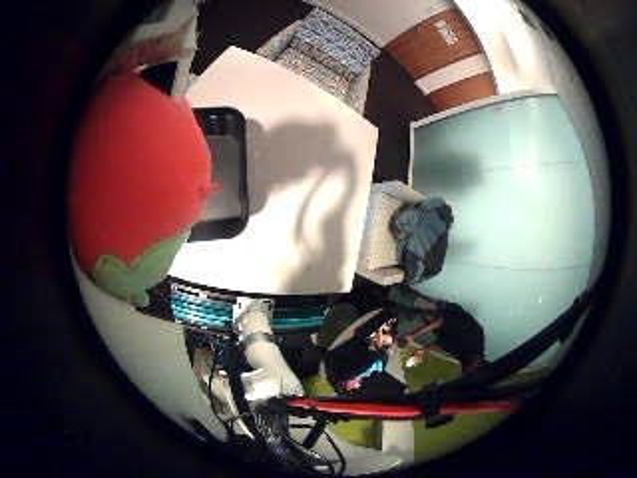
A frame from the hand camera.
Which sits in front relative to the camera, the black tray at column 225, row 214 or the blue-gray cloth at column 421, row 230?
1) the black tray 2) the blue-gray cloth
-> 1)
